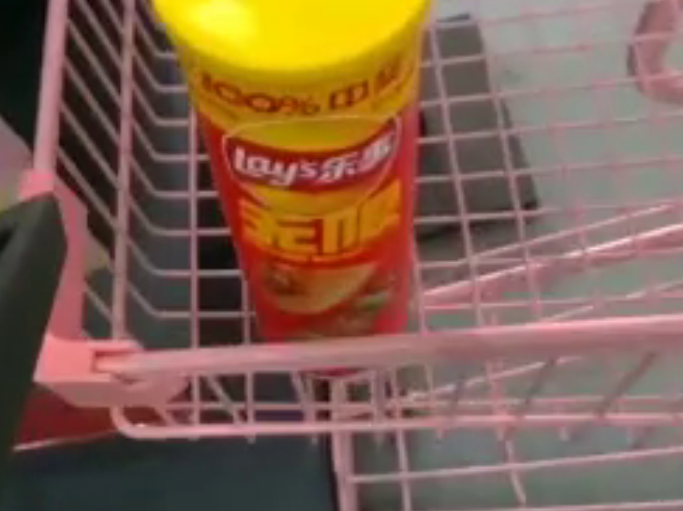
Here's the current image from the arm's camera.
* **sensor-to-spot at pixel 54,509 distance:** 916 millimeters
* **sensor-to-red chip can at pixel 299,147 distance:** 246 millimeters
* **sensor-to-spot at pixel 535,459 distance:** 945 millimeters
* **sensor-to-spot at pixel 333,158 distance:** 252 millimeters
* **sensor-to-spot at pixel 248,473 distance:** 893 millimeters
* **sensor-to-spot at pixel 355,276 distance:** 313 millimeters
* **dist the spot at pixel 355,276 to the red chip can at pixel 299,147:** 78 millimeters
